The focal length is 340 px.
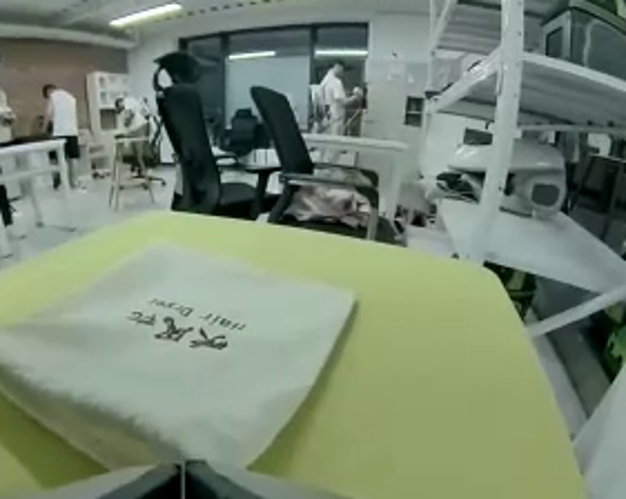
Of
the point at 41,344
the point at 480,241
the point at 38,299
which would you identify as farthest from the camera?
the point at 480,241

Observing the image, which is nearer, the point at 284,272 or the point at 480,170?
the point at 284,272

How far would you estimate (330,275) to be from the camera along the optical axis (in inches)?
16.93

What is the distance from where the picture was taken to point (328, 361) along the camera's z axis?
270mm

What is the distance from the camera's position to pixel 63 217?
2735 mm

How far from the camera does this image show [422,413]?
0.232 m

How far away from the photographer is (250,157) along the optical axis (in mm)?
6034

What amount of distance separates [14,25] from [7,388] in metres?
5.829

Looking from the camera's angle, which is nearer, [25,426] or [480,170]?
[25,426]

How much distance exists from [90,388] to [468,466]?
0.245 meters

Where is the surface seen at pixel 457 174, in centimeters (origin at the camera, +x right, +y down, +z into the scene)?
(54.2, -27.7, 131.4)

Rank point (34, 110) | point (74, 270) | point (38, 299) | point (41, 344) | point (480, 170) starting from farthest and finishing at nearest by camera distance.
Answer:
point (34, 110) → point (480, 170) → point (74, 270) → point (38, 299) → point (41, 344)

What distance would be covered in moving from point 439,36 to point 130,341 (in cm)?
231.3

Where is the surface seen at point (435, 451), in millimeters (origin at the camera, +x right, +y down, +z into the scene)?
(85, 122, 201)

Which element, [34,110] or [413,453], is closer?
[413,453]

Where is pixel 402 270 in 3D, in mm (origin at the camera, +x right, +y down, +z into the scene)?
(120, 27, 476)

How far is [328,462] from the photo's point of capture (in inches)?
7.08

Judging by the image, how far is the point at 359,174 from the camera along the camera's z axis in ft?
5.687

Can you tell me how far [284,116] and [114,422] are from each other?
150.6 centimetres

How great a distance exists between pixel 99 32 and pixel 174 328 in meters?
6.471

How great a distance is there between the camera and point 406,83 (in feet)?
16.385

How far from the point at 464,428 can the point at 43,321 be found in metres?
0.346

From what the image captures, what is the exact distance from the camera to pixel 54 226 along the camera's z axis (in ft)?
8.169
